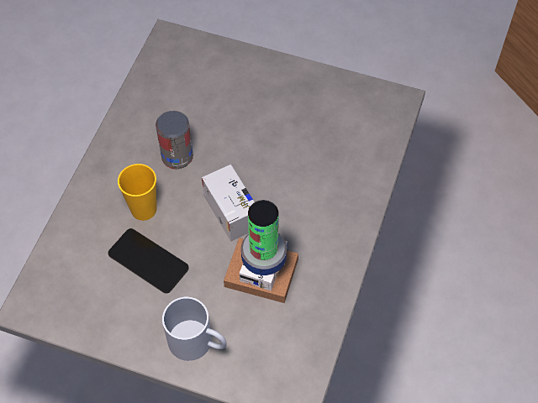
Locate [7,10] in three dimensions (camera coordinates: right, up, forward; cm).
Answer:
(-83.4, 61.1, 296.1)

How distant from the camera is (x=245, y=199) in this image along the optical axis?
70.64 inches

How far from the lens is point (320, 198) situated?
1880 mm

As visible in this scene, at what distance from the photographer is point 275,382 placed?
1.680 meters

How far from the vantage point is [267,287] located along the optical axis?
173.2cm

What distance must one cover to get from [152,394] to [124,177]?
0.735 meters

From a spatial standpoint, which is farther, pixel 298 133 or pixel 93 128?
pixel 93 128

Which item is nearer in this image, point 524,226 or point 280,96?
point 280,96

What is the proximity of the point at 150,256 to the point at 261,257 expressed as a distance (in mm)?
250

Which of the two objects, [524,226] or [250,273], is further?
[524,226]

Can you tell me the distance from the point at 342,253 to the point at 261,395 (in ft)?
1.081

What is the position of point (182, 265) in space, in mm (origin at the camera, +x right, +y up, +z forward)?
(-167, -124, 1793)

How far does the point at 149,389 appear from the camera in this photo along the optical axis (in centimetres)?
231.3

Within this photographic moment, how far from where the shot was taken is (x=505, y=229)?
2.547 m

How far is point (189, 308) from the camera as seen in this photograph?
1692 mm

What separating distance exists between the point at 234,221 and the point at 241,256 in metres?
0.085

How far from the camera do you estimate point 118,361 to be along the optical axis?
170.1 centimetres
